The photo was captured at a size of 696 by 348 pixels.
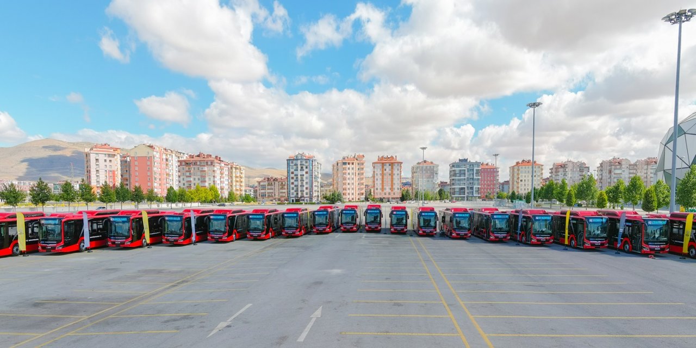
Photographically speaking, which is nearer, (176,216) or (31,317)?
(31,317)

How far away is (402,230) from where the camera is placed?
36438mm

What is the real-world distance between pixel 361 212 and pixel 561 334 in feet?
132

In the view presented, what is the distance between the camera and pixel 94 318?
11523 millimetres

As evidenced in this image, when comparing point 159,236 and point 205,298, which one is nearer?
point 205,298

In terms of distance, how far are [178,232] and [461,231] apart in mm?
25440

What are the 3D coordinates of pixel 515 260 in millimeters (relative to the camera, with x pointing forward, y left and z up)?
(21969, -10563, -5445)

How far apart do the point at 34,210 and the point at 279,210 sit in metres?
66.8

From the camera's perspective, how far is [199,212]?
33438 millimetres

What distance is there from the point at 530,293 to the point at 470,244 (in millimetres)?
15600

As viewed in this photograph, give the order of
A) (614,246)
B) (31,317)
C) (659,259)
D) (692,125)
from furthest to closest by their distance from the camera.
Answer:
1. (692,125)
2. (614,246)
3. (659,259)
4. (31,317)

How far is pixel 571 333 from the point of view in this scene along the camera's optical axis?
9.96 metres

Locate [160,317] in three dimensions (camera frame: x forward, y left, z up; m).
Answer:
(11.47, 6.20, -4.74)

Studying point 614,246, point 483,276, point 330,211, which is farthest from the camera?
point 330,211

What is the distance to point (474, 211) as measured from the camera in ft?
125

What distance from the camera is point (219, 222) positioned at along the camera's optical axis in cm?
3136

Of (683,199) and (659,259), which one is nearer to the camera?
(659,259)

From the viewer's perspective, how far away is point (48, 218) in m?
25.4

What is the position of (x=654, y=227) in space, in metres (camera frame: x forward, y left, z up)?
(23.83, -20.99, -3.63)

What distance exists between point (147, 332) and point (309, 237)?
969 inches

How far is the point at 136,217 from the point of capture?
28578 millimetres

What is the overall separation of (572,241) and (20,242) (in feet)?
134

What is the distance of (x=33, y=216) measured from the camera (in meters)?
26.5
